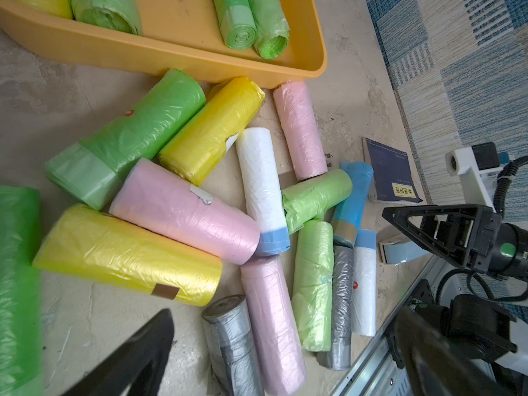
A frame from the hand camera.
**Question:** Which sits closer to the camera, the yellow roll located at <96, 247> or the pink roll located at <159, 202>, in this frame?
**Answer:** the yellow roll

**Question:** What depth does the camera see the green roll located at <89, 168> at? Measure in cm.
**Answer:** 17.2 cm

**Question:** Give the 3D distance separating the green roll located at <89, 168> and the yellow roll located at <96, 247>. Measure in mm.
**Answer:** 56 mm

